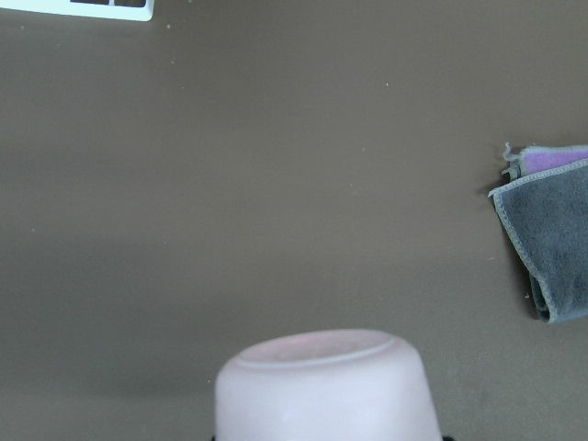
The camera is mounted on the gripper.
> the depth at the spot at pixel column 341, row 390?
3.7 inches
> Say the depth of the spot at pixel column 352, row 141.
12.8 inches
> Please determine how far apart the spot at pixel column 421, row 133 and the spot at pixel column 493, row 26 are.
4.7 inches
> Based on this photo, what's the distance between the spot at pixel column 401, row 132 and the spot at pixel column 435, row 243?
3.5 inches
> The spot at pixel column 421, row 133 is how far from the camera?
13.0 inches
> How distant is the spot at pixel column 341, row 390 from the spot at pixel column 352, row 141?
9.9 inches
